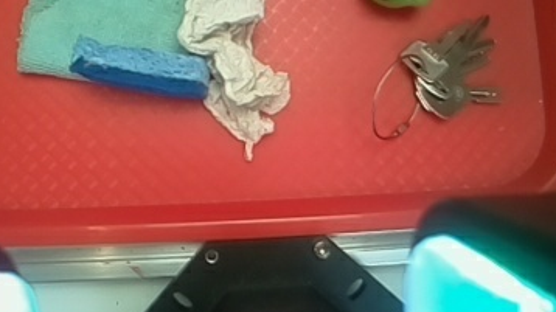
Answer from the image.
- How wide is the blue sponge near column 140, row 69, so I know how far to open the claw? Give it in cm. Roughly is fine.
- 2 cm.
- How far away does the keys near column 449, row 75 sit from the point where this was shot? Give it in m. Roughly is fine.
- 0.29 m.
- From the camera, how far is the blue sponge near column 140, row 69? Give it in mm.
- 264 mm.
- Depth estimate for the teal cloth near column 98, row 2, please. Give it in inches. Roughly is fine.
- 12 in.
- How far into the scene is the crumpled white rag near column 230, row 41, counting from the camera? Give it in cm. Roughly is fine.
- 27 cm.
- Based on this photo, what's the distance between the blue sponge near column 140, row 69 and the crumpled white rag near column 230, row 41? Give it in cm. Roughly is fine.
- 5 cm.
